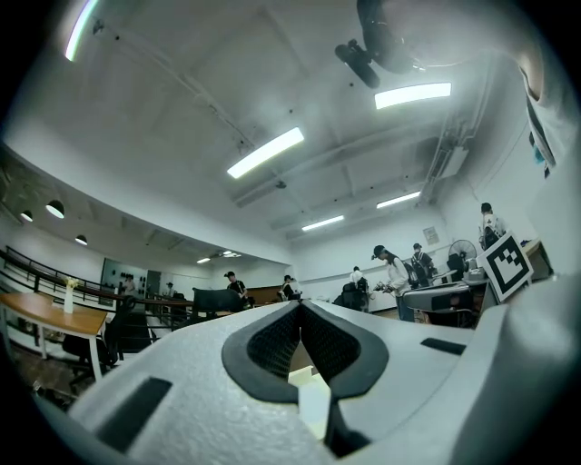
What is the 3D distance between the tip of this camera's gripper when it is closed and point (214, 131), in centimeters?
296.6

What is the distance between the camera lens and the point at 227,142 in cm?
214.1

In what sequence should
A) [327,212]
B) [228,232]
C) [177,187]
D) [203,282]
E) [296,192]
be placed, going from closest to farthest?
1. [177,187]
2. [228,232]
3. [296,192]
4. [327,212]
5. [203,282]

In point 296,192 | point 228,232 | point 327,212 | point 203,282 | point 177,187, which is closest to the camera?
point 177,187

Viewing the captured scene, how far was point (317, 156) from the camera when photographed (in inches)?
98.19

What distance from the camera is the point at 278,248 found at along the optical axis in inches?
189.00

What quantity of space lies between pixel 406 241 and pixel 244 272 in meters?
6.834

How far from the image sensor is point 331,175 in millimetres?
3083

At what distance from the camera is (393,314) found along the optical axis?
2.988 meters

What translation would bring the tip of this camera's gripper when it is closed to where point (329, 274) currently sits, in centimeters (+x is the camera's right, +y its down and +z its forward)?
(117.5, 142.2, 448.6)

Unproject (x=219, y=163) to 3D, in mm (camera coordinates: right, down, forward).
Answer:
(-1623, -1454, 2508)

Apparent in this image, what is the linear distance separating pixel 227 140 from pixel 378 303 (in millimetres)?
5786

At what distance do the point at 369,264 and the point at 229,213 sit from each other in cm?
444.8

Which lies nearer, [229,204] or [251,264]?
[229,204]

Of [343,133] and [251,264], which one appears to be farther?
[251,264]

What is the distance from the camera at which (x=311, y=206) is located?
160.57 inches

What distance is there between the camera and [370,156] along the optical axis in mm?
2602

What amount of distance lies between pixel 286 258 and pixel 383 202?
3681 millimetres

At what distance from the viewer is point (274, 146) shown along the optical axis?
1.588 m

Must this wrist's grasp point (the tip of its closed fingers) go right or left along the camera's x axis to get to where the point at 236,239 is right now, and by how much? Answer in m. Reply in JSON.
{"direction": "left", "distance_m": 1.486}

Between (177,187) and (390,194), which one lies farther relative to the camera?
(390,194)

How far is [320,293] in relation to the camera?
4.568 m

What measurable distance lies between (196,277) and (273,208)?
501.8 cm

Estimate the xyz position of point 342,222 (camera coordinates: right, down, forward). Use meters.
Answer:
(1.632, -0.366, 4.652)

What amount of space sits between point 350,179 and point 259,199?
7.646ft

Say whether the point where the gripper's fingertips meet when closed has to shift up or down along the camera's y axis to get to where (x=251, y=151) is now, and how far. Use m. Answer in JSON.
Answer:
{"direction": "up", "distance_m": 1.168}

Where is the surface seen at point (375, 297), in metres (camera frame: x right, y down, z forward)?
(2.480, 2.036, 3.717)
